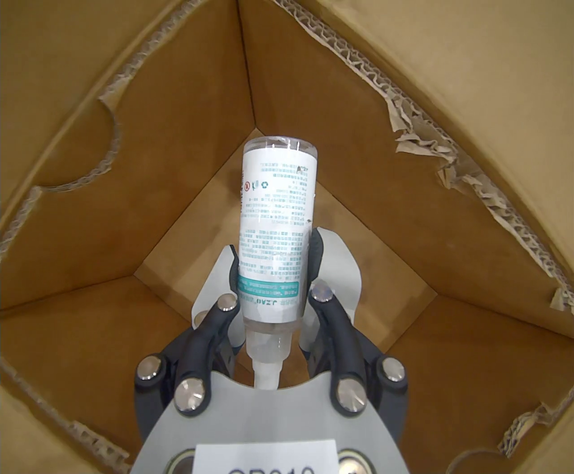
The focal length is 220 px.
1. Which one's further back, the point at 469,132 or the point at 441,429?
Of the point at 469,132 and the point at 441,429, the camera is farther from the point at 441,429.
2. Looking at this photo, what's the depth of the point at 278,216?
Relative to the camera, the point at 278,216 sits at a depth of 0.101 m.
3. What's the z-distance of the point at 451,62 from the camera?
In camera coordinates, the point at 451,62 has a depth of 0.087 m.
